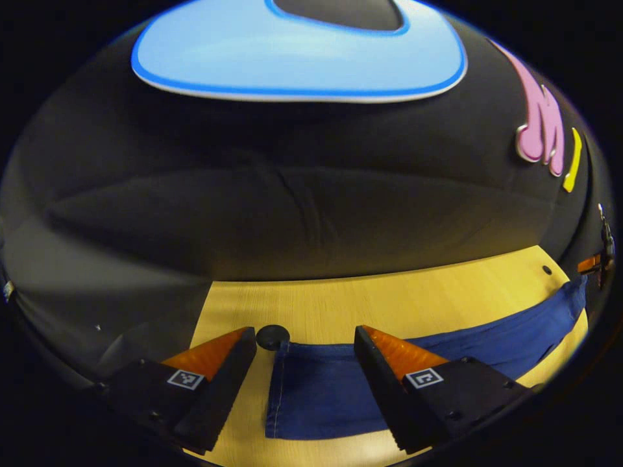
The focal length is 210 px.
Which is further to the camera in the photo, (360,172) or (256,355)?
(256,355)

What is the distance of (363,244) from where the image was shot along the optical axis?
0.884 ft

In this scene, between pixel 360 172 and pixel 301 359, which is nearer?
pixel 360 172

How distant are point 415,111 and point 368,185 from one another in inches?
3.65

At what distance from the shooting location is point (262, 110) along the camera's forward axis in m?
0.125

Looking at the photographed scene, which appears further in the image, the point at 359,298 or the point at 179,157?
the point at 359,298

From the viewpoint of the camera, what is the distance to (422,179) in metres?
0.186

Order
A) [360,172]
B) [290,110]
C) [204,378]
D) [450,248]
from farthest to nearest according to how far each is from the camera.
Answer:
[450,248] > [360,172] > [290,110] > [204,378]

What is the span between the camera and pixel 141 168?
14.4 centimetres

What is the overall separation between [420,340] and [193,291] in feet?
1.326

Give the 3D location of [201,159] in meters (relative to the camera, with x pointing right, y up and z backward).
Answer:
(-0.095, 0.074, -0.153)

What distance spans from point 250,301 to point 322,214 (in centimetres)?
22.5

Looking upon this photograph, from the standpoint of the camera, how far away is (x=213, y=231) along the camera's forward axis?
0.226 m

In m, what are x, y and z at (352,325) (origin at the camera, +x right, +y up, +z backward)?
(0.065, -0.163, -0.290)

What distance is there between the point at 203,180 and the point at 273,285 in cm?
25.6

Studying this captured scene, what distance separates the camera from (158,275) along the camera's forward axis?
28.1 centimetres

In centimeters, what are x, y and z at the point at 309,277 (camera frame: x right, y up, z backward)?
(-0.4, -8.8, -35.5)

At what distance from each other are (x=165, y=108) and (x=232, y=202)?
0.125m

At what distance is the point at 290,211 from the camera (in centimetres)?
21.2

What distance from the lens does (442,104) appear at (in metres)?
0.119

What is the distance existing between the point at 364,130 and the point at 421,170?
0.253 ft

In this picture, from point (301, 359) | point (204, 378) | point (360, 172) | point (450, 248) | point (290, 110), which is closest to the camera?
point (204, 378)

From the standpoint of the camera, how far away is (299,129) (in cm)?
14.2
